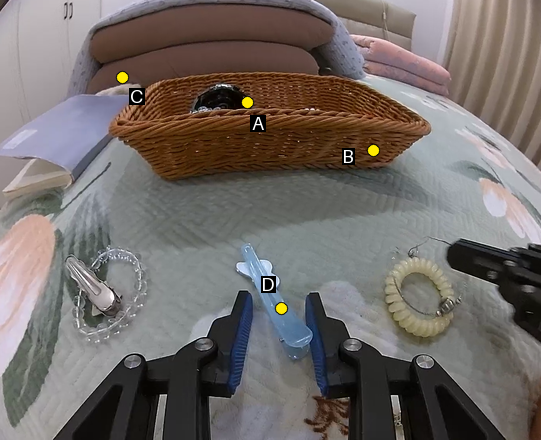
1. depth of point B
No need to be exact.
20 cm.
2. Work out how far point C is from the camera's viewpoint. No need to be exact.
43 cm.
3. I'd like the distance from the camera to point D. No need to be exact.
11 cm.
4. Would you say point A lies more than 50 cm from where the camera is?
No.
